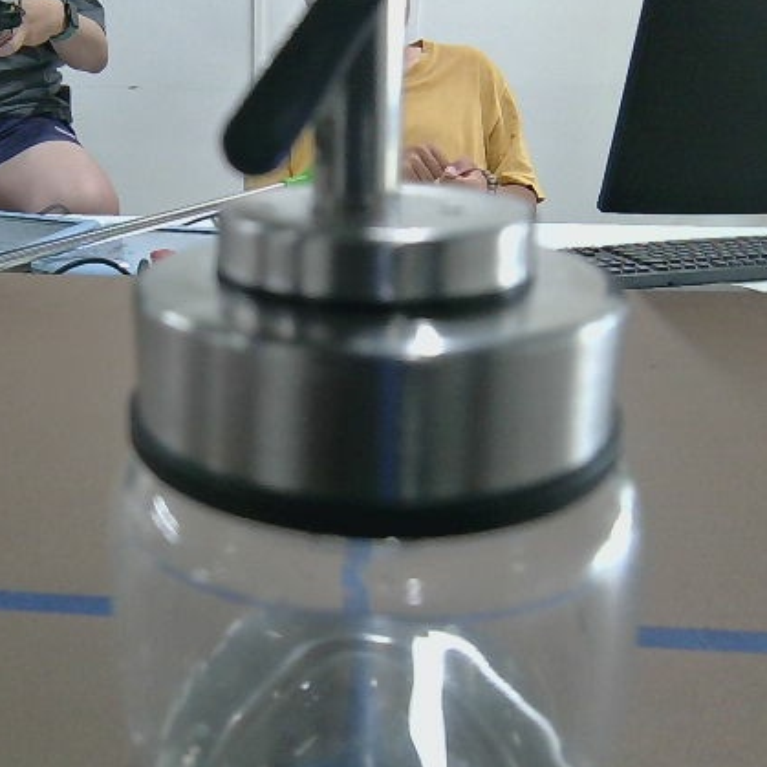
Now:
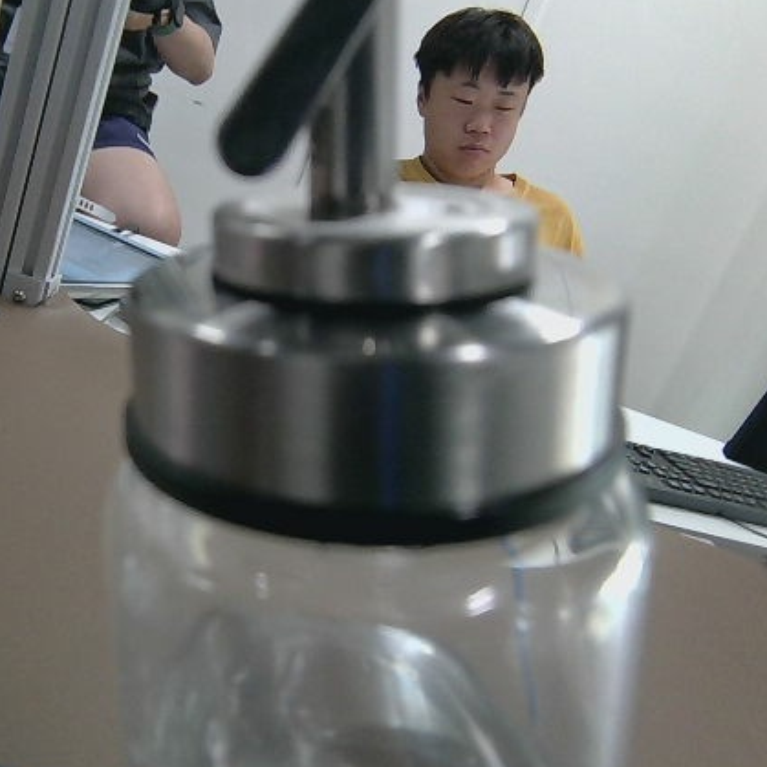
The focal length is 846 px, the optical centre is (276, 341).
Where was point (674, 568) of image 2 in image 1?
hidden
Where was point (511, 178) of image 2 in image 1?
[419, 45]
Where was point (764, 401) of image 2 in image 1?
[613, 142]
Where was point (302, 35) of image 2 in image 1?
moved
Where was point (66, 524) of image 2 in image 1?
out of view
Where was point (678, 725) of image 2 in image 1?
hidden
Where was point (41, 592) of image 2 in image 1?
out of view
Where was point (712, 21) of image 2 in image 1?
out of view
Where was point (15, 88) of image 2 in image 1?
out of view
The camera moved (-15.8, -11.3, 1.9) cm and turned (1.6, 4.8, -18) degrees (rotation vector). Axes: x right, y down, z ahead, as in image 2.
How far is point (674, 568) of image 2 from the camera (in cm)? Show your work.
In image 1: hidden, so can't triangulate
Depth by eye: about 58.7 cm
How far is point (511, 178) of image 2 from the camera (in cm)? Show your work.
In image 1: (419, 45)
Lens distortion: small
Without the rotation = (419, 45) rotated by (-1.6, -4.8, 18) degrees = (426, 121)
Parallax in x = 426 - 511 = -85 px
Pixels from centre = 426 - 276 = 150 px
Depth = (focal length * move right - pixels from centre * move ahead) / parallax = (846 * (-15.8) - 150 * 1.9) / (-85) = (-13366.8 - 285) / (-85) = -13651.8 / (-85) = 160.6 cm
